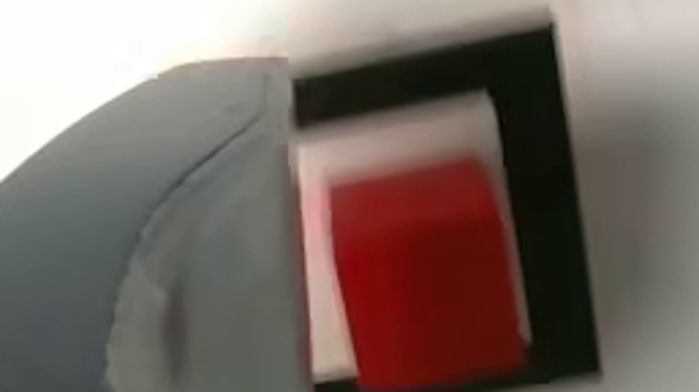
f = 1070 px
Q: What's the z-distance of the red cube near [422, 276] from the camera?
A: Roughly 25.1 centimeters from the viewpoint.
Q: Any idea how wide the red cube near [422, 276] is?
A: The red cube near [422, 276]: about 4.0 centimeters.
